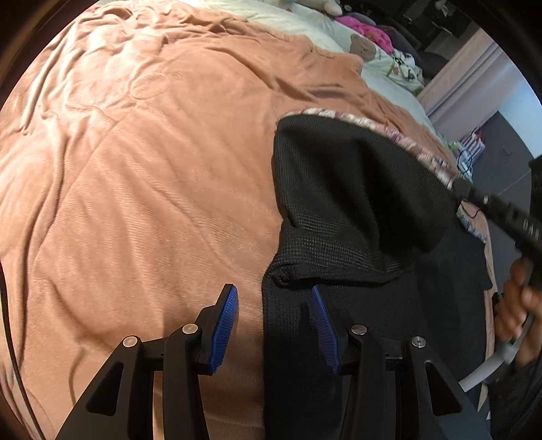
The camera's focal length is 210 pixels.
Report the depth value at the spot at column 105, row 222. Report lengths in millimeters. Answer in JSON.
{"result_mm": 117}
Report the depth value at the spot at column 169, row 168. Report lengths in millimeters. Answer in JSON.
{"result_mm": 156}
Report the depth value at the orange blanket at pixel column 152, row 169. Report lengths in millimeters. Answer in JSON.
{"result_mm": 149}
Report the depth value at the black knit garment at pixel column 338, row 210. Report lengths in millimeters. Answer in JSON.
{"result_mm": 171}
